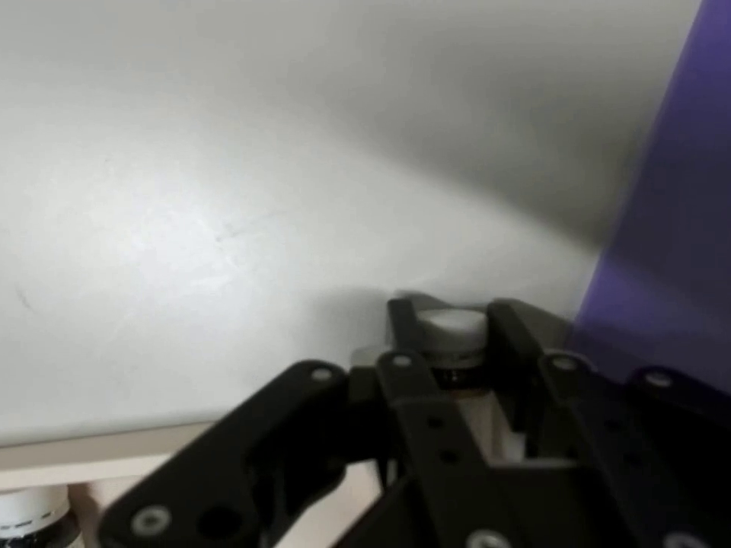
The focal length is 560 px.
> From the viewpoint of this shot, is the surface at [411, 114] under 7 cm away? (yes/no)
no
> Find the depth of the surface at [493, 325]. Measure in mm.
158 mm
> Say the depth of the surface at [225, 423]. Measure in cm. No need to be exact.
10 cm
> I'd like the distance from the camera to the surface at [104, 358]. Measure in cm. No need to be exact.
18 cm
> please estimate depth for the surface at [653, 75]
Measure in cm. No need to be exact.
17 cm
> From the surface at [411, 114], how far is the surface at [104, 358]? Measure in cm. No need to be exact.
13 cm
